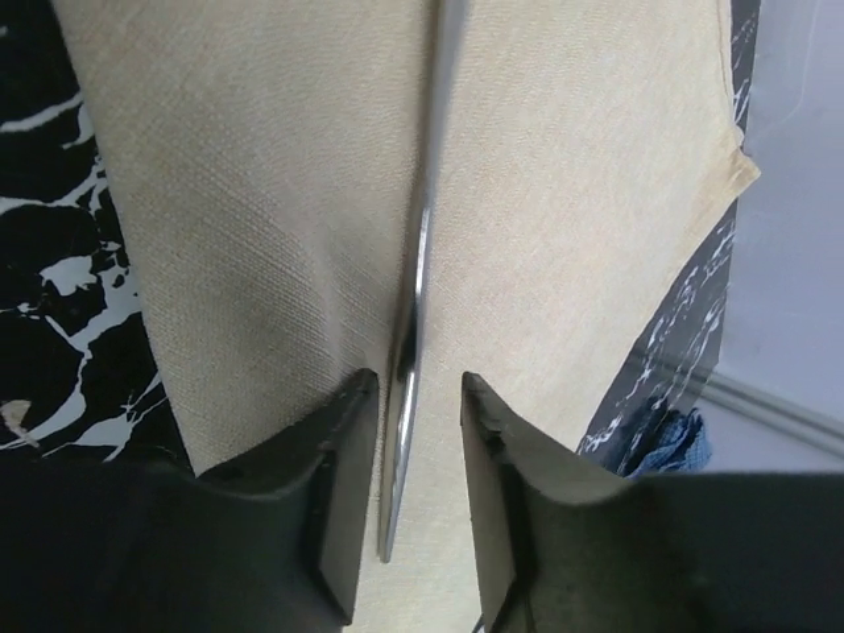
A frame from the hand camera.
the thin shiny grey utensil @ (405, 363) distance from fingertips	12 mm.
